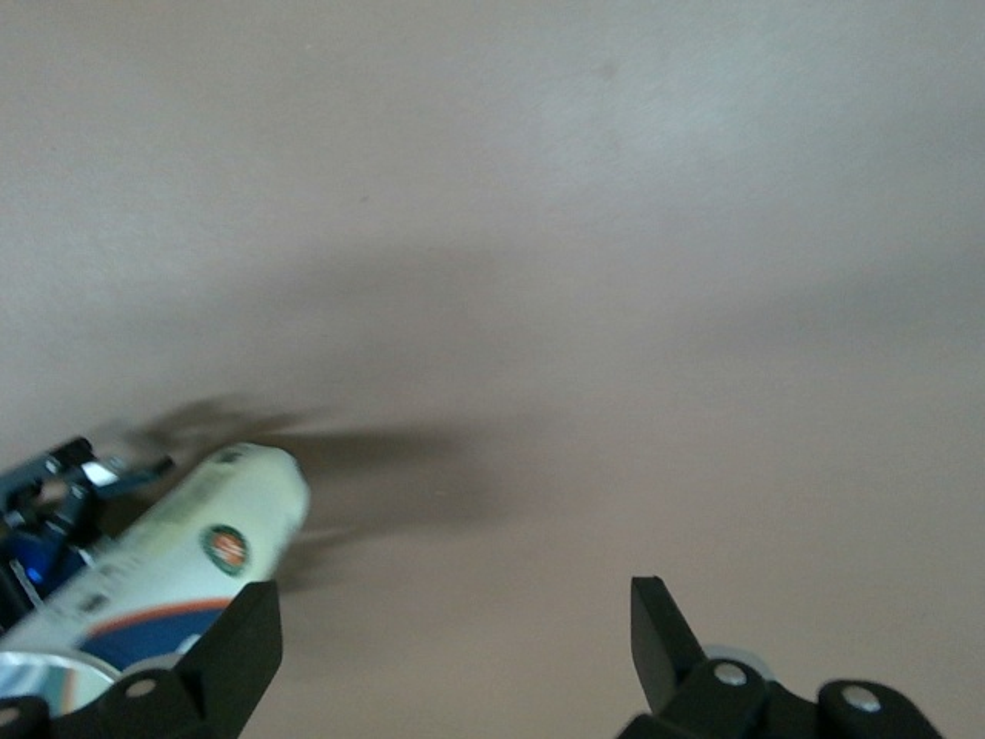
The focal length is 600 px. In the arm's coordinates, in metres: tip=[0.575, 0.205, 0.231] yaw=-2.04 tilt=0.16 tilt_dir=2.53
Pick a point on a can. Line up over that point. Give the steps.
Can: at (185, 541)
Where the gripper would land: (483, 369)
Offset right in the image ≈ -0.141 m
Offset up in the image ≈ -0.052 m
Image right, in the arm's axes = (cos(yaw), sin(yaw)) = (cos(-2.04), sin(-2.04)) = (-0.452, -0.892)
Image up, in the arm's axes = (-sin(yaw), cos(yaw)) = (0.892, -0.452)
Move = offset right * image right + offset up * image up = -0.141 * (-0.452, -0.892) + (-0.052) * (0.892, -0.452) = (0.017, 0.149) m
Goal = tip + move = (0.575, 0.205) + (0.017, 0.149) = (0.592, 0.354) m
Length of the move = sqrt(0.017^2 + 0.149^2) = 0.150 m
Lined up already (within 0.02 m)? 0.150 >= 0.02, so no
